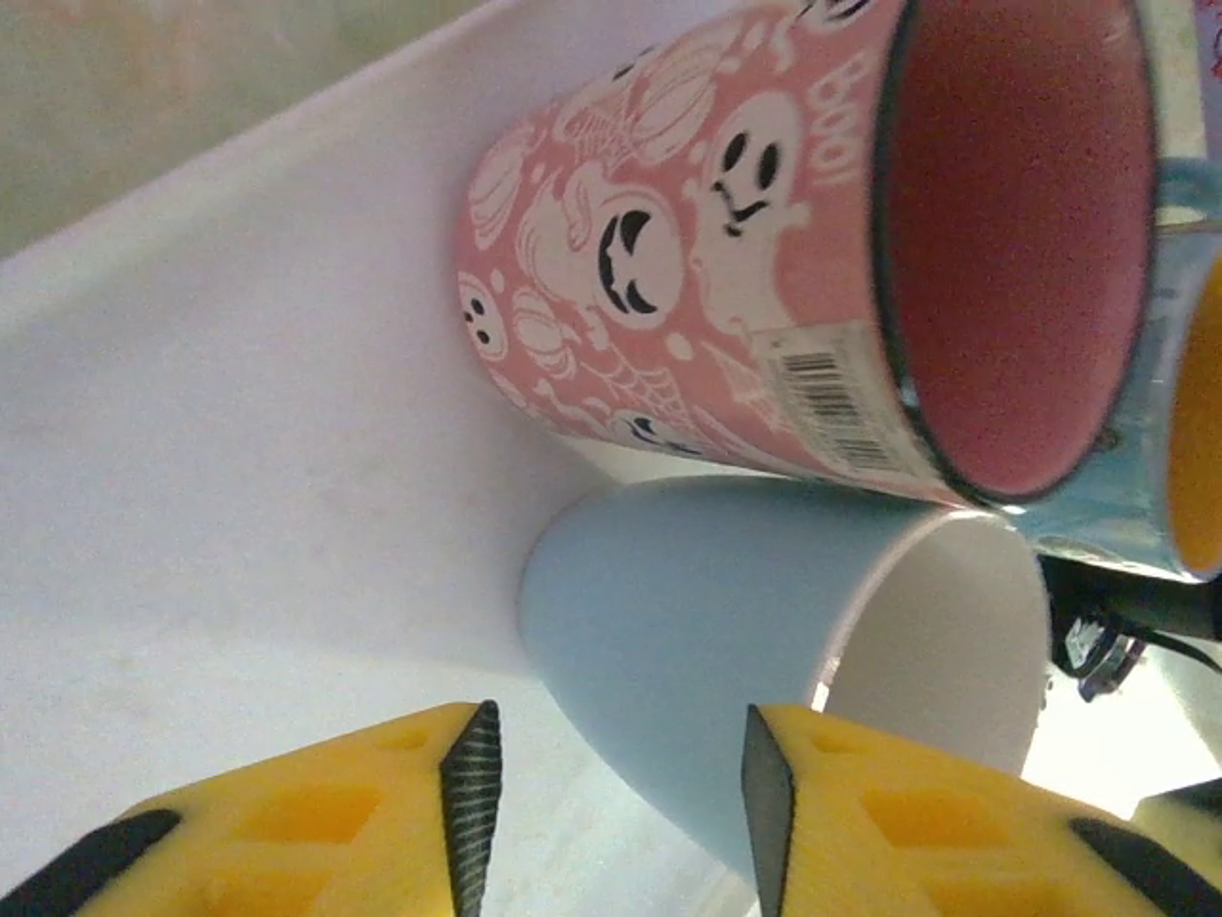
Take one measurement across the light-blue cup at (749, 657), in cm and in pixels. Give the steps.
Actual size ≈ 10.2 cm
Endpoints: (574, 727), (1025, 548)
Size in the image = sqrt((1025 - 574)^2 + (727 - 548)^2) = 485 px
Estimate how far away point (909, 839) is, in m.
0.07
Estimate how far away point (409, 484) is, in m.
0.18
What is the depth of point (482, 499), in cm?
19.0
